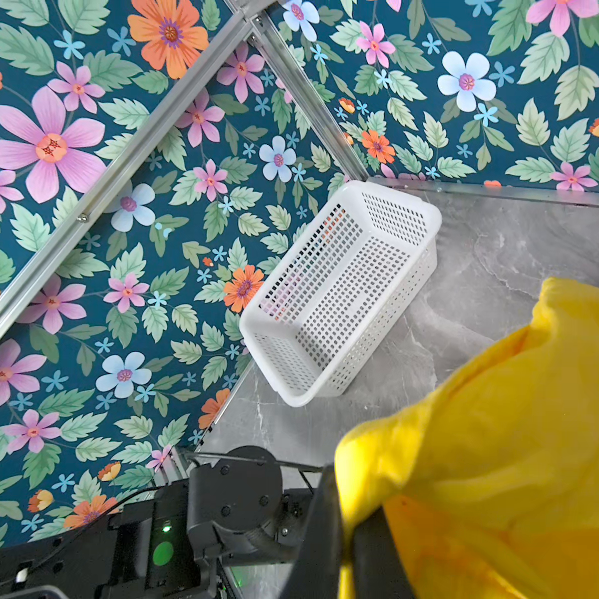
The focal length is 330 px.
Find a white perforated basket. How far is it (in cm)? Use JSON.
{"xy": [343, 283], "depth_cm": 67.5}
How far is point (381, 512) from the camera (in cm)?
7.4
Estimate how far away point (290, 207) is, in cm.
77.9
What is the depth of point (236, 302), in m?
0.754
